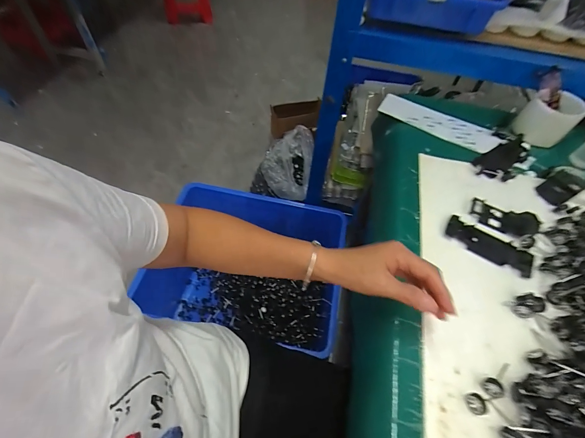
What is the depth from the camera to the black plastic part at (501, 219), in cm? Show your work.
Edges: (469, 210), (539, 229)
True size parallel to the image plane ≈ 11.4 cm
Size in pixels = √((539 − 469)² + (229 − 210)²) = 73 px
Focal length ≈ 290 px
Distance = focal length × true size / size in pixels = 290 × 11.4 / 73 = 45.3 cm
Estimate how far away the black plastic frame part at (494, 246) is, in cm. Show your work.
Edges: (446, 225), (531, 268)
True size parallel to the image plane ≈ 14.1 cm
Size in pixels = √((531 − 446)² + (268 − 225)²) = 95 px
Distance = focal length × true size / size in pixels = 290 × 14.1 / 95 = 43.0 cm
